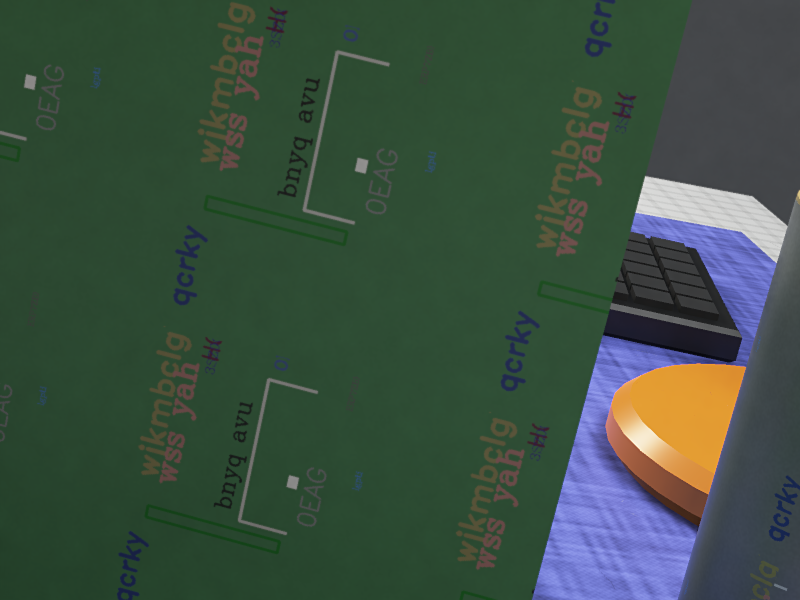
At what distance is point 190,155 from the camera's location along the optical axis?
27.0cm

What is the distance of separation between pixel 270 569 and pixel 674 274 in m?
0.495

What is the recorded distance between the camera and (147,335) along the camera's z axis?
27.9 cm

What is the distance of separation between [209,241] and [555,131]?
57 mm

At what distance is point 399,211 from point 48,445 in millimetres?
71

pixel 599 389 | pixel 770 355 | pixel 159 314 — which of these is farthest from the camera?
pixel 599 389

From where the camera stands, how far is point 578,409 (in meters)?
0.271

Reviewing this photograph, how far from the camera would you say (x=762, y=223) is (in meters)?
0.983

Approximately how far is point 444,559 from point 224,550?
36 millimetres

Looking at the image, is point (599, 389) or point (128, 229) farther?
point (599, 389)

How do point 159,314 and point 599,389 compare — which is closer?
point 159,314

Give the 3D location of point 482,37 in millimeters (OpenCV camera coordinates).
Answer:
(12, -39, 258)

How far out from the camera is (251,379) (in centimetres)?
27.8

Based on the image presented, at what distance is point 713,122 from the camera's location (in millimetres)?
3433

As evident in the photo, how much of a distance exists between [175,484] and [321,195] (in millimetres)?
55

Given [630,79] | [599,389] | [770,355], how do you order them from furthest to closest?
[599,389] → [770,355] → [630,79]

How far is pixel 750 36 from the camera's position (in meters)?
3.372

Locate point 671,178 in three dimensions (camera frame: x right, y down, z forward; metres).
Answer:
(0.543, -0.243, 3.490)

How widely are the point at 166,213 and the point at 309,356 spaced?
32 millimetres

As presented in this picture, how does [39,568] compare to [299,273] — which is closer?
[299,273]

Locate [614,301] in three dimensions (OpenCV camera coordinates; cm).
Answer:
(8.7, 0.1, 70.7)

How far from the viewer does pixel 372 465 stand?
0.278 m

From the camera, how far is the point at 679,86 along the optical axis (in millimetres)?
3450
